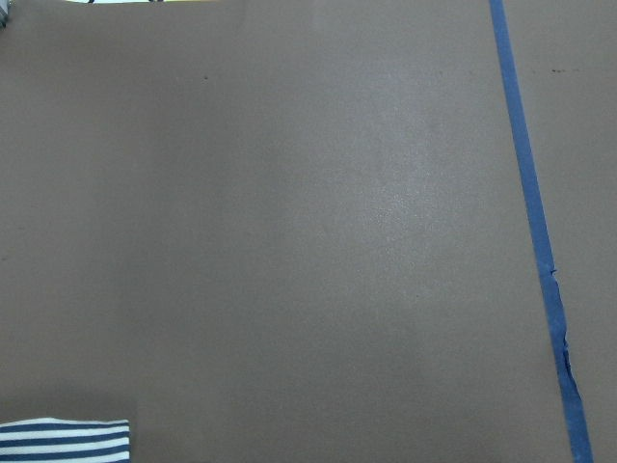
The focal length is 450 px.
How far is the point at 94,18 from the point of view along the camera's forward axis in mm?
349

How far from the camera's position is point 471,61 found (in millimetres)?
320

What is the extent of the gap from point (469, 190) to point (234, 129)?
0.160 meters

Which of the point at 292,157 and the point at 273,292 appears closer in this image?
the point at 273,292

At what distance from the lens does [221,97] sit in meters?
0.316

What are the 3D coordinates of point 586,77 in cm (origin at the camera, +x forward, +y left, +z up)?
(31.1, -19.4, 10.7)

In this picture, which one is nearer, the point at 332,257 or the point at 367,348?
the point at 367,348

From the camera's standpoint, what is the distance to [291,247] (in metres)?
0.272

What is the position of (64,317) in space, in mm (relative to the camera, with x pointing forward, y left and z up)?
(260, 143, -51)

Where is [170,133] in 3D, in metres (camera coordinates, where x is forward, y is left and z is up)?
(0.306, 0.096, 0.066)

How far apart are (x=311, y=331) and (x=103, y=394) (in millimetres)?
119

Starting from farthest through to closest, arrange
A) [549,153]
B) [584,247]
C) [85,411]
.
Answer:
[549,153], [584,247], [85,411]

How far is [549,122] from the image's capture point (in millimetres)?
299

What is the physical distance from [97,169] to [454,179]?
9.22 inches

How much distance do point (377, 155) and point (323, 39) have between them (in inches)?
4.22

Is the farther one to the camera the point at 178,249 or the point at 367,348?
the point at 178,249

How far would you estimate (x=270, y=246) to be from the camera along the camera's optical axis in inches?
10.74

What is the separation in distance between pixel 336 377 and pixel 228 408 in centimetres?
6.0

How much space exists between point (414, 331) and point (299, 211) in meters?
0.099

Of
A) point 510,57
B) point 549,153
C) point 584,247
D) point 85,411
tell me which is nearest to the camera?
point 85,411

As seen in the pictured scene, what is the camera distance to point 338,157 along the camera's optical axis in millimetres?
295

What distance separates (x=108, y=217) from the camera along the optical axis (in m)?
0.283

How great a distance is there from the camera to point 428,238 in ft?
0.888
